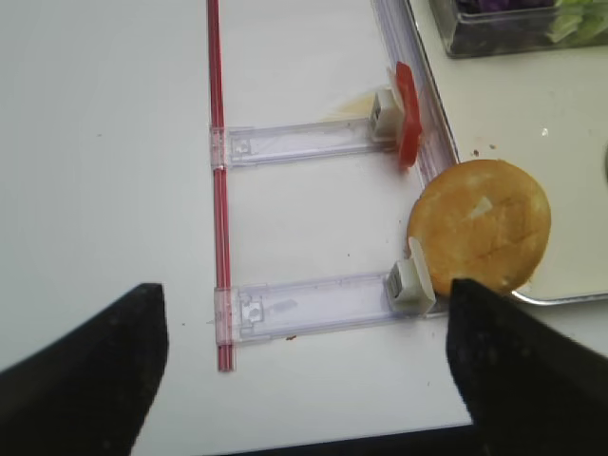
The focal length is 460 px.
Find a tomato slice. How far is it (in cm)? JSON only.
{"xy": [410, 135], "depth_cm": 33.1}
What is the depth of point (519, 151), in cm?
37.9
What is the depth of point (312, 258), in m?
0.342
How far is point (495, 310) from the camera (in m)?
0.097
